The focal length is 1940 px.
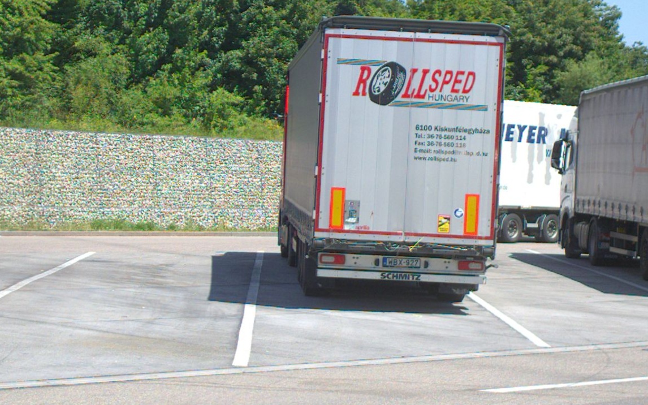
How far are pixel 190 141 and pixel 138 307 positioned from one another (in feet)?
93.5

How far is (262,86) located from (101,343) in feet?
129

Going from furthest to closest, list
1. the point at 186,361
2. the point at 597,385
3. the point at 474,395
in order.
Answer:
the point at 186,361
the point at 597,385
the point at 474,395

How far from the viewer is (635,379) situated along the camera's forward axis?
17877mm

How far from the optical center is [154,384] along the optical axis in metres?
17.0

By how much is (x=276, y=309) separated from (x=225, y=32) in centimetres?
3302

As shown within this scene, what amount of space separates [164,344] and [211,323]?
2.49m

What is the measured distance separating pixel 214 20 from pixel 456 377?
4054 centimetres

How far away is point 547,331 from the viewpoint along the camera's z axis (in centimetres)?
2451

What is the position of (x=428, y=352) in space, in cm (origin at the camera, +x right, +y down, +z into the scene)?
(114, 163, 2120)

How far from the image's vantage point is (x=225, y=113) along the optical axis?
5814cm

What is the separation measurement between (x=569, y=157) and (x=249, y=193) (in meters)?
11.0

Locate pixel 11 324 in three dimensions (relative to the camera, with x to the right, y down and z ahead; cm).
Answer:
(-360, 140, 2228)

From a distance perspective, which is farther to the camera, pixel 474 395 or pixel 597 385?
pixel 597 385

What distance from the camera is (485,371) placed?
18.7m

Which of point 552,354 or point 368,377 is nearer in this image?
point 368,377

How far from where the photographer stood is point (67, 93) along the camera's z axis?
54884mm

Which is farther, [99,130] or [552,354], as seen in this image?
[99,130]

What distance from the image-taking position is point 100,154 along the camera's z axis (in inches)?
2027

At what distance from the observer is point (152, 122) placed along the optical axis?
183 ft

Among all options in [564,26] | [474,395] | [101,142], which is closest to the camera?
[474,395]

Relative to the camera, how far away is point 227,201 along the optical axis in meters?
54.4

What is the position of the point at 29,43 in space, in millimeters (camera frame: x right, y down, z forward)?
(-8065, -4317, 53013)
